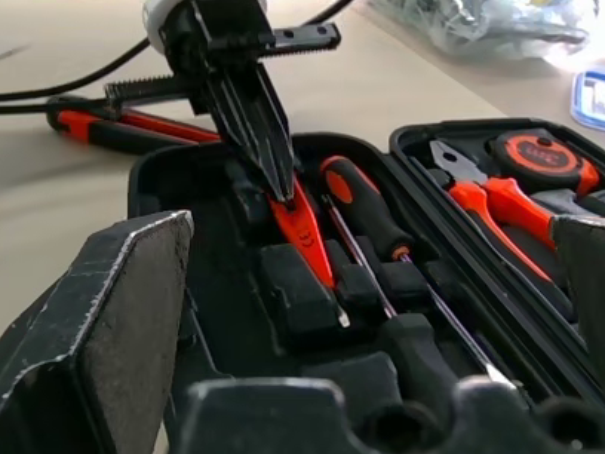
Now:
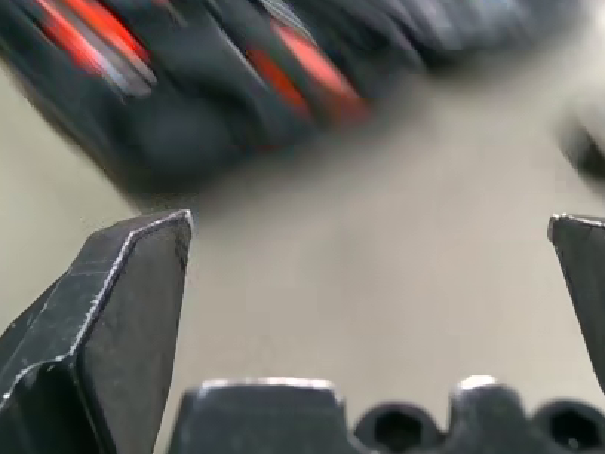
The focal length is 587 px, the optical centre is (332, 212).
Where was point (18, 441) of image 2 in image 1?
on the gripper
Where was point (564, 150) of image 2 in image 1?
out of view
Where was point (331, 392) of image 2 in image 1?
on the gripper
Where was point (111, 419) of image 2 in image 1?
on the gripper
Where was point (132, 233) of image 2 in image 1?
on the gripper
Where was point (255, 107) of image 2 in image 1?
out of view
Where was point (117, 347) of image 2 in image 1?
on the gripper
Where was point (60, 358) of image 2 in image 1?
on the gripper
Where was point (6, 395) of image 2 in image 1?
on the gripper
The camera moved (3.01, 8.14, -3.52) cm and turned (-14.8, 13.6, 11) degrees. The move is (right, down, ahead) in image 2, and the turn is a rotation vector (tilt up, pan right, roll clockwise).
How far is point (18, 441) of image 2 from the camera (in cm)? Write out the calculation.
In image 1: it moves with the camera, so can't triangulate
Depth by eye ≈ 5.6 cm
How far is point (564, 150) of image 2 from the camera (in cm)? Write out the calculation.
In image 1: out of view, so can't triangulate
Depth by eye ≈ 24.0 cm
